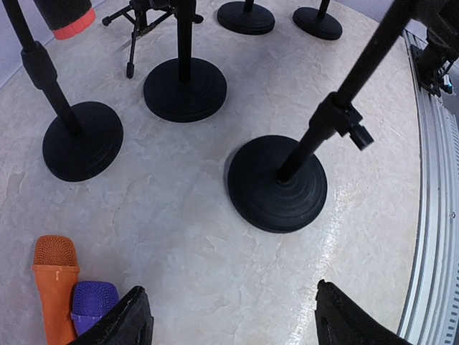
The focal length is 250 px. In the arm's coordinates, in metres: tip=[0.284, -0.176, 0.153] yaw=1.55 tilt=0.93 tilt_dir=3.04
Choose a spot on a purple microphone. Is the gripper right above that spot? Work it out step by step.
Purple microphone: pixel (95, 297)
Where the gripper would land: (217, 294)
Error right in the image ~ -0.104 m
Error up in the image ~ -0.010 m
Image right, in the arm's axes = (cos(yaw), sin(yaw)) = (cos(1.55), sin(1.55)) = (0.021, 1.000)
Image up, in the arm's axes = (-sin(yaw), cos(yaw)) = (-1.000, 0.021)
Move = error right * image right + error up * image up = -0.104 * (0.021, 1.000) + (-0.010) * (-1.000, 0.021) = (0.008, -0.104) m
Target = tip + move = (0.284, -0.176) + (0.008, -0.104) = (0.292, -0.280) m
Distance to move = sqrt(0.008**2 + (-0.104)**2) = 0.104 m
Lined up (within 0.02 m)? 0.104 >= 0.02, so no
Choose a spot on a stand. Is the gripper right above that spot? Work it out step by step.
Stand: pixel (276, 175)
Where the gripper would land: (217, 294)
Error right in the image ~ 0.062 m
Error up in the image ~ 0.121 m
Image right, in the arm's axes = (cos(yaw), sin(yaw)) = (cos(1.55), sin(1.55)) = (0.021, 1.000)
Image up, in the arm's axes = (-sin(yaw), cos(yaw)) = (-1.000, 0.021)
Move = error right * image right + error up * image up = 0.062 * (0.021, 1.000) + 0.121 * (-1.000, 0.021) = (-0.120, 0.065) m
Target = tip + move = (0.284, -0.176) + (-0.120, 0.065) = (0.164, -0.111) m
Distance to move = sqrt((-0.120)**2 + 0.065**2) = 0.136 m
Lined up (within 0.02 m)? 0.136 >= 0.02, so no
